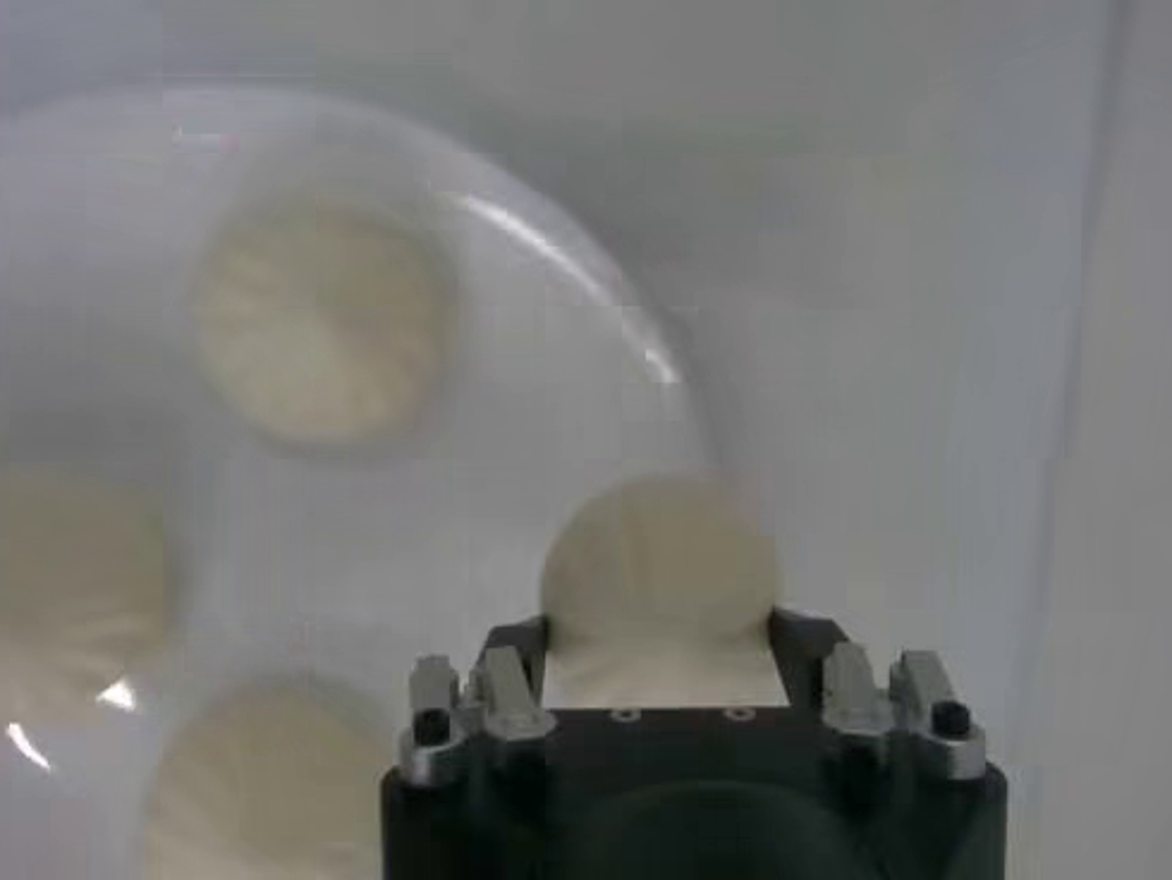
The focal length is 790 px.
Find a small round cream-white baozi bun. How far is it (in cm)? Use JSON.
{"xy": [13, 572], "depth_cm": 24.5}
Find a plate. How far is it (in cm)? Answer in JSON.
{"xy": [359, 558], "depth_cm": 28.8}
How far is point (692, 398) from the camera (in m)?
0.335
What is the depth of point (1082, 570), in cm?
41.6
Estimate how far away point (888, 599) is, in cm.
37.6
